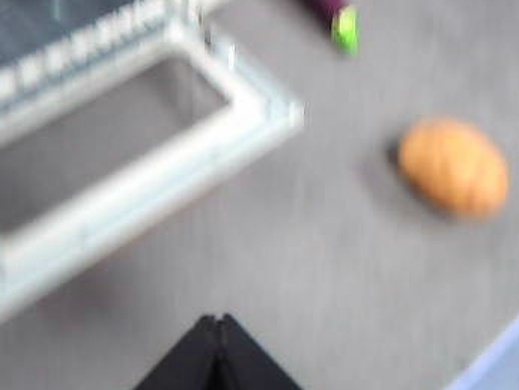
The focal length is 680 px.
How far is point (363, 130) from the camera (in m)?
0.611
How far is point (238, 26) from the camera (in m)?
0.659
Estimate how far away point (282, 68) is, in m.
0.638
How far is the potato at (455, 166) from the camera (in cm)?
56.4
